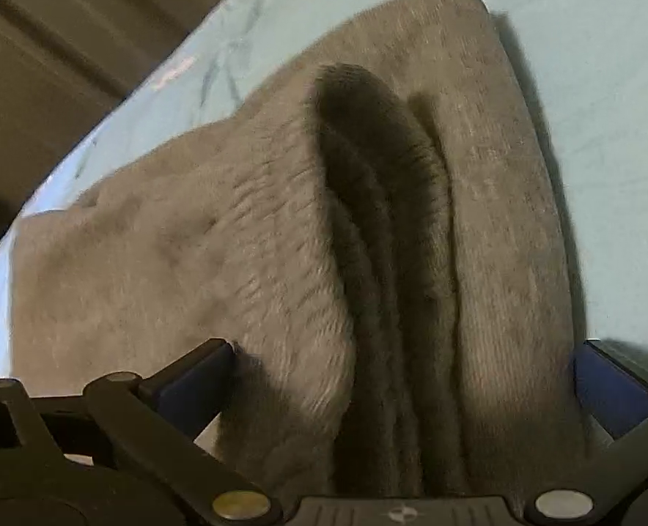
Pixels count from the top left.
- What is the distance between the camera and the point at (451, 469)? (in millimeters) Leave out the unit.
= 120
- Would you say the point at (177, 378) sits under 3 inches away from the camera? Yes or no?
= no
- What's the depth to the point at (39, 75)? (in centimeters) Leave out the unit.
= 121.3
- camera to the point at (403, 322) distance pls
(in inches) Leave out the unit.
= 5.8
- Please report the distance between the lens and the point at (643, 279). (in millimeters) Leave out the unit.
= 136
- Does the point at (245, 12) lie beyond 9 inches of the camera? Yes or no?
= yes
